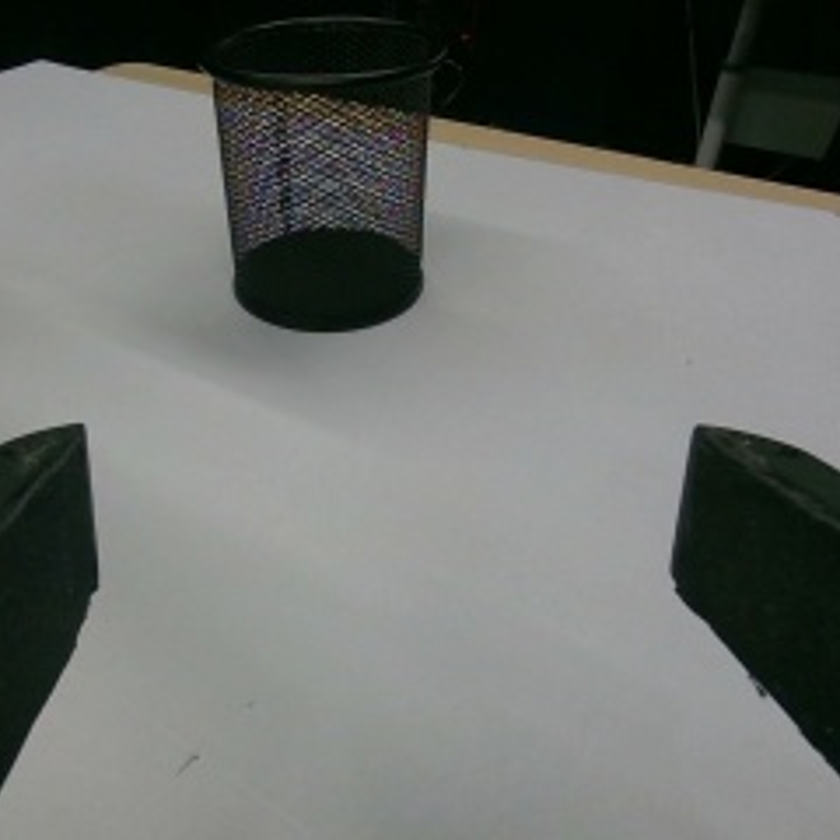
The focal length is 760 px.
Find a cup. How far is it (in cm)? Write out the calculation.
Location: (330, 173)
Opposite edges: (222, 173), (425, 173)
Apparent span = 425 - 222 = 203 px
True span: about 7.6 cm
Distance from the camera = focal length * true span / apparent span = 760 * 7.6 / 203 = 28.5 cm
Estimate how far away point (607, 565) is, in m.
0.215
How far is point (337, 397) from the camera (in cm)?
27.7
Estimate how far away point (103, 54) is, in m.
1.545
